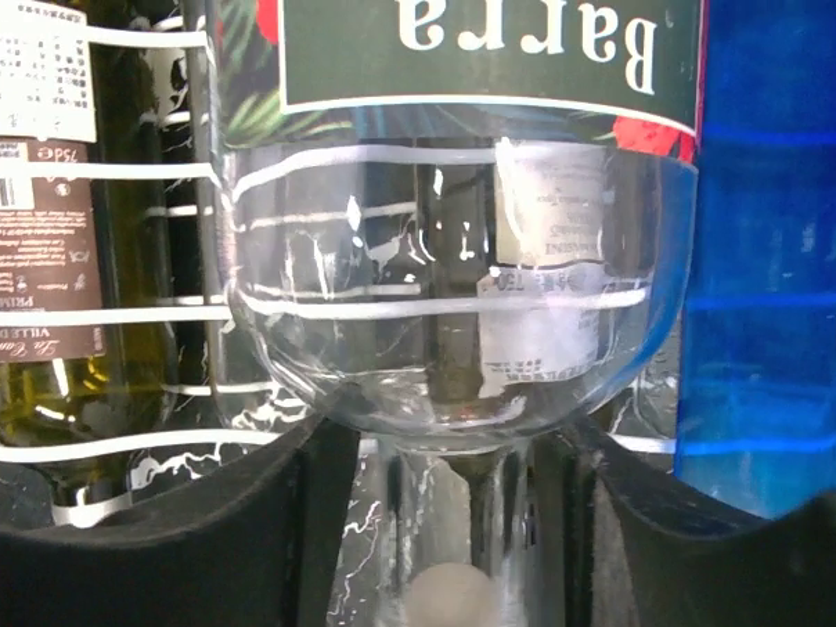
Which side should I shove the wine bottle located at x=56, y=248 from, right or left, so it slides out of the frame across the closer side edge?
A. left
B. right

B. right

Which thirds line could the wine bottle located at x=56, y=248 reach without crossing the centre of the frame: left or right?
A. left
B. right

A. left

